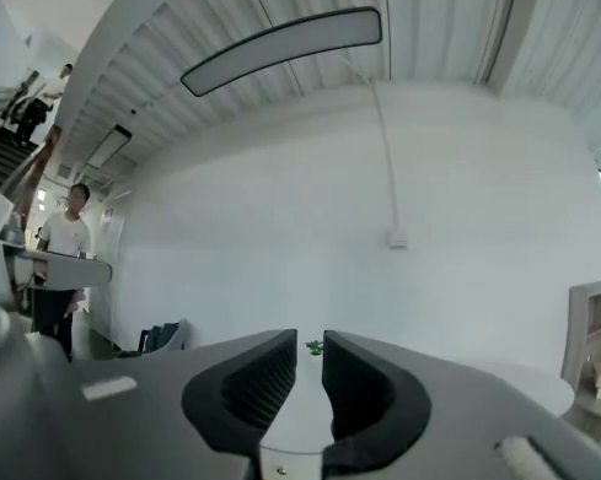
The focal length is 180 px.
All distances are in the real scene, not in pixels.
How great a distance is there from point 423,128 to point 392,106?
273mm

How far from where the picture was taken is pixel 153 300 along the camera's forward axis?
53.36 inches

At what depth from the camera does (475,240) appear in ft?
2.25

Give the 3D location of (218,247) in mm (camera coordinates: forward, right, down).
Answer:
(1189, -550, 49)

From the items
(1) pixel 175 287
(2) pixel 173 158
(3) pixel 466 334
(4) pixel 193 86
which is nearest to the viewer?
(3) pixel 466 334

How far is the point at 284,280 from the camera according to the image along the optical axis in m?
0.98

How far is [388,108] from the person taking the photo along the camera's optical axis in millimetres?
998

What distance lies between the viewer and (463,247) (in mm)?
702

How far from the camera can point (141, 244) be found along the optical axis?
62.80 inches

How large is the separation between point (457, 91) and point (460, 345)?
64.76 inches

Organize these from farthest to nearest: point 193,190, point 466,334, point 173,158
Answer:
point 173,158 → point 193,190 → point 466,334

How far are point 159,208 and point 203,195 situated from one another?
26.60 inches

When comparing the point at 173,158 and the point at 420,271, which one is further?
the point at 173,158

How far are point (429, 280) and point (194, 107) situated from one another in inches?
88.14

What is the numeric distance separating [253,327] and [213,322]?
31.6 centimetres

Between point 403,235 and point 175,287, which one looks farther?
point 175,287

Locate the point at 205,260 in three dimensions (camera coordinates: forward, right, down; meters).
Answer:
(1.207, -0.652, 0.143)

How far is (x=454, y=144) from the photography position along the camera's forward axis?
2.650ft

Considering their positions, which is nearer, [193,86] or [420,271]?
[420,271]

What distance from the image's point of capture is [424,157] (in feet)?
2.81

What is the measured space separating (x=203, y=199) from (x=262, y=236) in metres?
0.67

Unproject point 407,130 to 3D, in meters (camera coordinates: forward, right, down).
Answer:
(0.924, 0.640, -0.668)

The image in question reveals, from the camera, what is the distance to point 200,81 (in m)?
0.85
